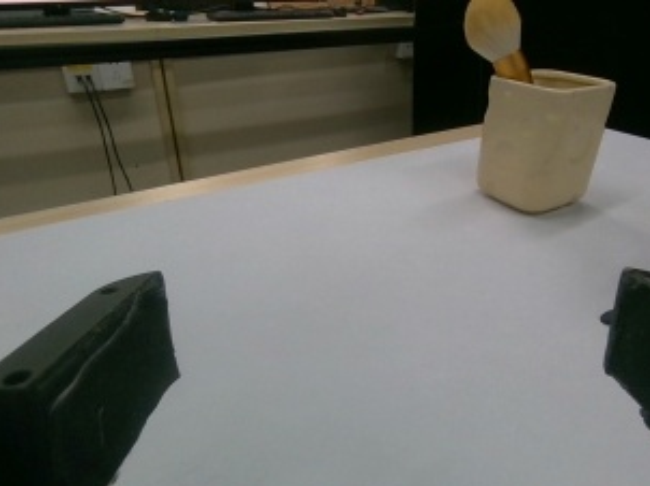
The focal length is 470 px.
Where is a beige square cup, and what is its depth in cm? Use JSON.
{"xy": [543, 127], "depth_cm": 37.4}
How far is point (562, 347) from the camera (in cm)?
26.7
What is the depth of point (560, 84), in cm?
42.8
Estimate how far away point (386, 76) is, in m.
1.836
